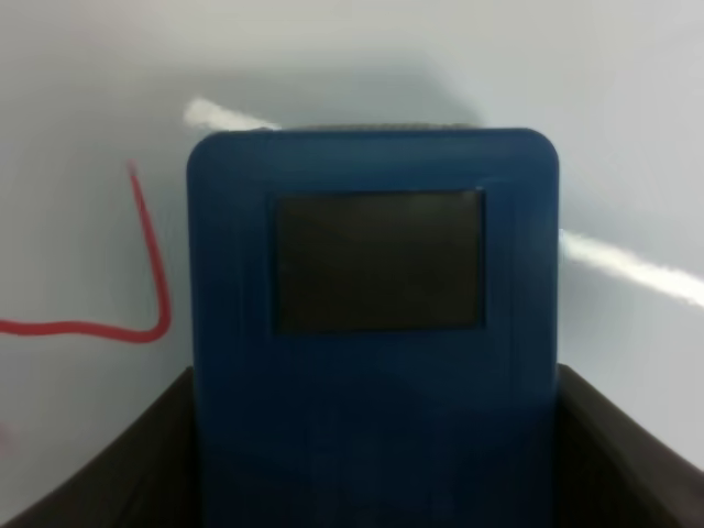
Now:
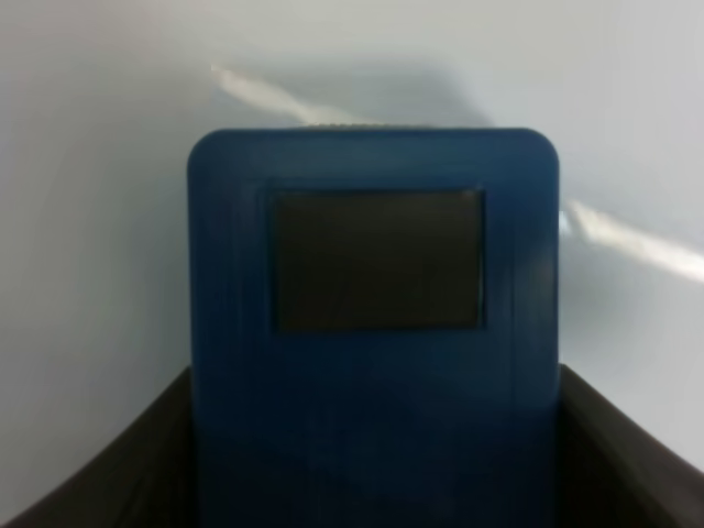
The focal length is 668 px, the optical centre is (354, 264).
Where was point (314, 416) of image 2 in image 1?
moved
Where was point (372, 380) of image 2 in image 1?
moved
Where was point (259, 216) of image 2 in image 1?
moved
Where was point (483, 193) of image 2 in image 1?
moved
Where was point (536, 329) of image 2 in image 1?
moved
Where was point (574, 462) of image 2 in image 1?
on the gripper
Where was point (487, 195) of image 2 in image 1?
moved
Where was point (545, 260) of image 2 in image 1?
moved
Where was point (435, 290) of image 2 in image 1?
moved
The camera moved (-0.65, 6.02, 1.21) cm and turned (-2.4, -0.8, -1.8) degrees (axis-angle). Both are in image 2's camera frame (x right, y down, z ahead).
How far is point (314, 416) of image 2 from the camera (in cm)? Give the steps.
Match in image 1: it moved, so can't triangulate
Depth by eye ≈ 9.6 cm
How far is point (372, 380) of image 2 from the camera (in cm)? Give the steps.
Match in image 1: it moved, so can't triangulate
Depth by eye ≈ 9.6 cm
